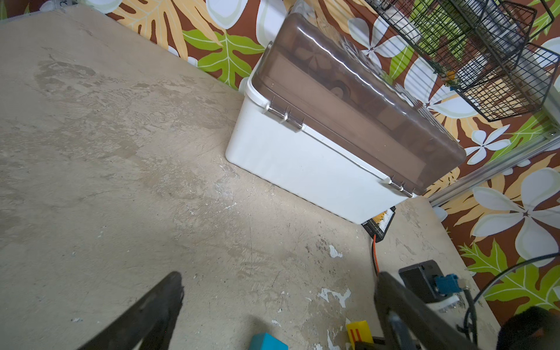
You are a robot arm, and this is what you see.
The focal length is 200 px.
Is it the spot at (376,306) or the spot at (205,88) that's closer to the camera? Reply in plain English.
=> The spot at (376,306).
Report the depth value at the spot at (358,141). Reply in plain English.
=> Depth: 27.7 cm.
What's the camera depth reading for the spot at (420,192)? Reply in plain English.
=> Roughly 32.5 cm.
please estimate depth for the spot at (308,135)
Reply in plain English.
=> 27.1 cm from the camera.
Need depth of the spot at (218,316) from the camera. Reply in plain English.
=> It's 20.9 cm away.
